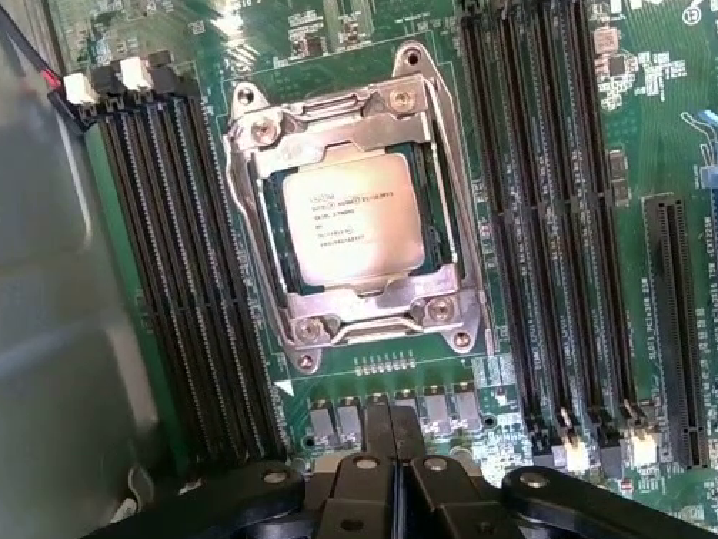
spatial distance the green board at (316,3) to the cpu at (353,215): 7.0 cm
depth order pixel (199,501) vs the green board at (316,3) - farther: the green board at (316,3)
more remote of pixel (508,6) and pixel (261,202): pixel (261,202)
the cpu at (353,215) camera depth: 18.5 cm
camera depth of pixel (476,143): 18.1 cm
